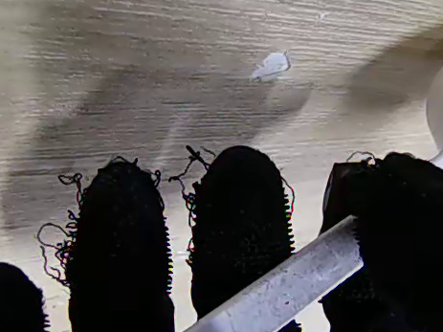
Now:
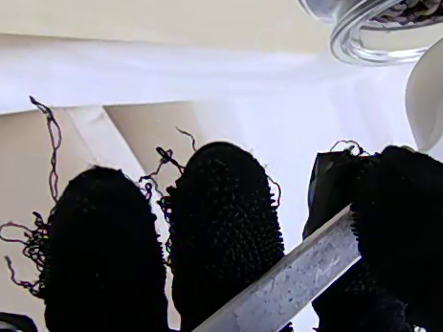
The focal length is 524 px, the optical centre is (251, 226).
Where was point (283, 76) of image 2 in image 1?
out of view
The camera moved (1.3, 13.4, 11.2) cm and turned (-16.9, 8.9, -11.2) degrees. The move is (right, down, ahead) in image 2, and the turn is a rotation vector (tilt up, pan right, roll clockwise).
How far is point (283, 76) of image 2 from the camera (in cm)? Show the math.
In image 1: out of view, so can't triangulate
Depth ≈ 61.5 cm
